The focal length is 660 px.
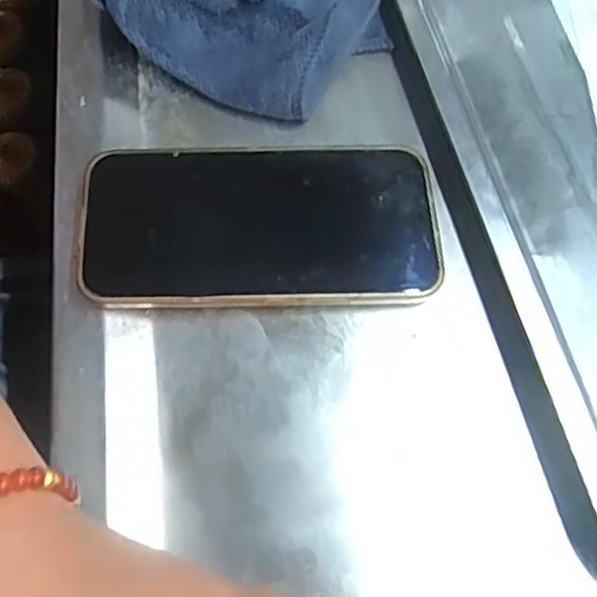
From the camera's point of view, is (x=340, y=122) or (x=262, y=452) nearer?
(x=262, y=452)

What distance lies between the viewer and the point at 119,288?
0.909 ft

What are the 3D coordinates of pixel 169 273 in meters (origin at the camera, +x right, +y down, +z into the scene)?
(-0.056, -0.011, 0.282)

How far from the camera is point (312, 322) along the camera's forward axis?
0.298 m

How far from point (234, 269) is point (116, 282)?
0.051 metres

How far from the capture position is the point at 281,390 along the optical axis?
28.5cm

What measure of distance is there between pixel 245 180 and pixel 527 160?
137mm

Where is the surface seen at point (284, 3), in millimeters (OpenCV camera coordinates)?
(-7, -154, 334)

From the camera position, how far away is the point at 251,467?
27.6 cm

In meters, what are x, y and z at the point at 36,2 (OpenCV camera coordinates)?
(-0.391, -0.442, 0.915)

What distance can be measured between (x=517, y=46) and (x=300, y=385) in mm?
216

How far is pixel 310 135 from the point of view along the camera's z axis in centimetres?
32.6

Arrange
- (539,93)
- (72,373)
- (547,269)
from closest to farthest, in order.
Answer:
(72,373) → (547,269) → (539,93)

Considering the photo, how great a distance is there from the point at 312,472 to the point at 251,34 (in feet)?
0.712

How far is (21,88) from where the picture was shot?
2.794ft

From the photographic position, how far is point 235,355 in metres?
0.290

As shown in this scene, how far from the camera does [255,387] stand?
285mm

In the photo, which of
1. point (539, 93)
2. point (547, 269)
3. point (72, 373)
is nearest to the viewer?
point (72, 373)

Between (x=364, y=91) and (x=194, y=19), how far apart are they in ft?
0.316

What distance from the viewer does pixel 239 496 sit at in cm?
27.2

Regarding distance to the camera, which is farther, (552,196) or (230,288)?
(552,196)

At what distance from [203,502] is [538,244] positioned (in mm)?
187

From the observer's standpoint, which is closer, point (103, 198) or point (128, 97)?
point (103, 198)
